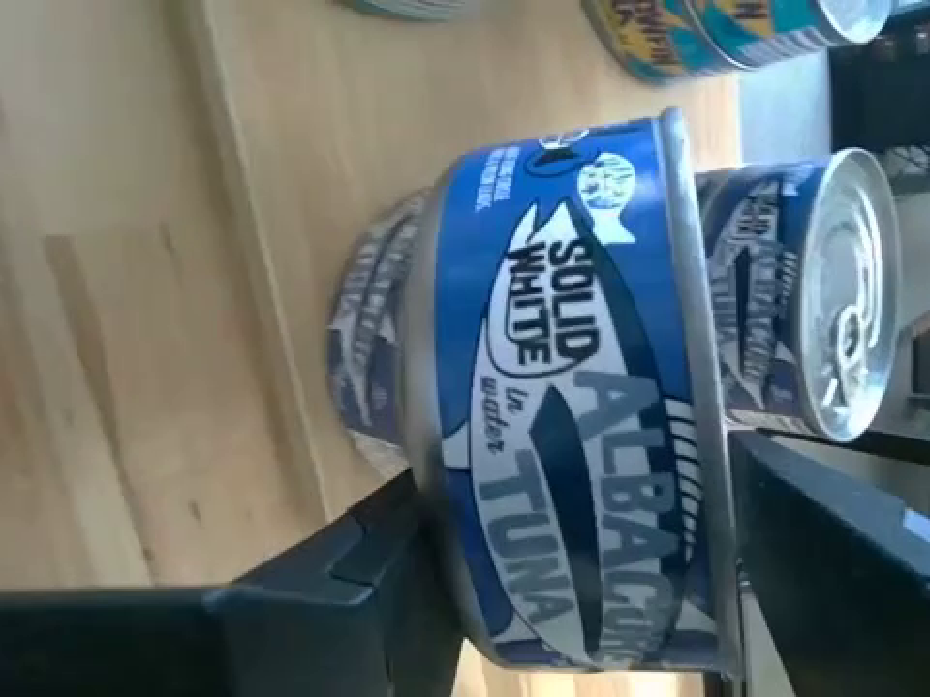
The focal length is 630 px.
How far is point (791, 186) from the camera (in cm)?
17.1
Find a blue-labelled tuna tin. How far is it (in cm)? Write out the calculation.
Pixel: (566, 446)
Opposite edges: (405, 426), (717, 390)
Apparent span = √((717 − 405)² + (426 − 390)²) = 314 px
Real span ≈ 4.1 cm
Depth = focal length × real span ÷ apparent span = 630 × 4.1 ÷ 314 = 8.2 cm
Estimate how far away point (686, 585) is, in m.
0.081
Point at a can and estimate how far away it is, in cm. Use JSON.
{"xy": [764, 30], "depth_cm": 17.0}
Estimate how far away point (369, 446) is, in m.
0.139
